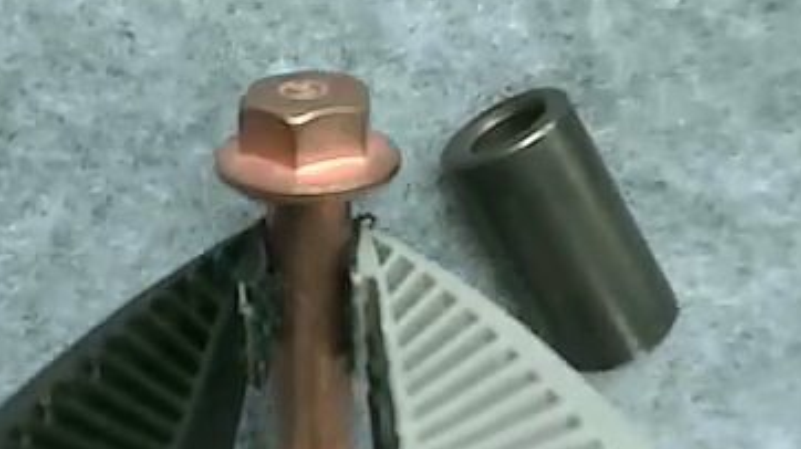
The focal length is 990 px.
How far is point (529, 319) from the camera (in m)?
0.143
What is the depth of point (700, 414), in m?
0.148
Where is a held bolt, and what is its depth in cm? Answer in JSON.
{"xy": [310, 160], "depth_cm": 11.2}
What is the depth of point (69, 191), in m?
0.134
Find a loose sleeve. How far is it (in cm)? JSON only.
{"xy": [565, 224], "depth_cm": 12.4}
